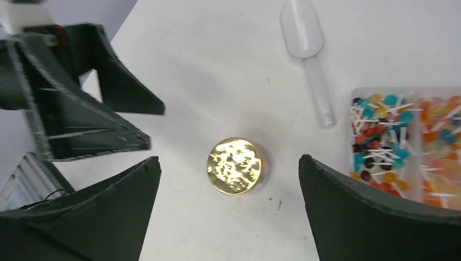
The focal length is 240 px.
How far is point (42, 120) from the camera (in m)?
0.18
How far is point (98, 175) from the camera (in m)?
0.52
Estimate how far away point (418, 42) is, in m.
0.35
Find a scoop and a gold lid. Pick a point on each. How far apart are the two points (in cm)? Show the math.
Scoop: at (304, 43), depth ≈ 41.0 cm
Gold lid: at (234, 163), depth ≈ 33.2 cm
Difference in the image plane ≈ 23.6 cm
Depth difference = 41.0 − 33.2 = 7.8 cm
Straight-line distance = √(difference in the image plane² + depth difference²) = √(23.6² + 7.8²) = 24.9 cm
